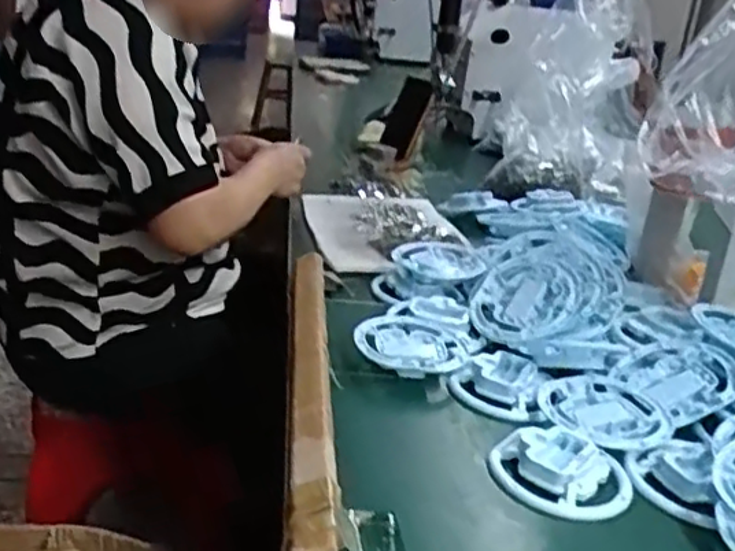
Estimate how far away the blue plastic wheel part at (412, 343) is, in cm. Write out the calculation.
Edges: (354, 329), (463, 364)
True size ≈ 11.0 cm
Size in pixels = √((463 - 354)² + (364 - 329)²) = 114 px
Focal length ≈ 780 px
Depth = focal length × true size / size in pixels = 780 × 11.0 / 114 = 75.3 cm
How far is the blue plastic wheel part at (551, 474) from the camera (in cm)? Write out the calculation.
Edges: (497, 443), (628, 508)
True size ≈ 11.0 cm
Size in pixels = √((628 - 497)² + (508 - 443)²) = 146 px
Depth = focal length × true size / size in pixels = 780 × 11.0 / 146 = 58.8 cm
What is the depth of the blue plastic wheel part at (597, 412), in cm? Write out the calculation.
Edges: (548, 381), (664, 440)
True size ≈ 11.0 cm
Size in pixels = √((664 - 548)² + (440 - 381)²) = 130 px
Depth = focal length × true size / size in pixels = 780 × 11.0 / 130 = 66.0 cm
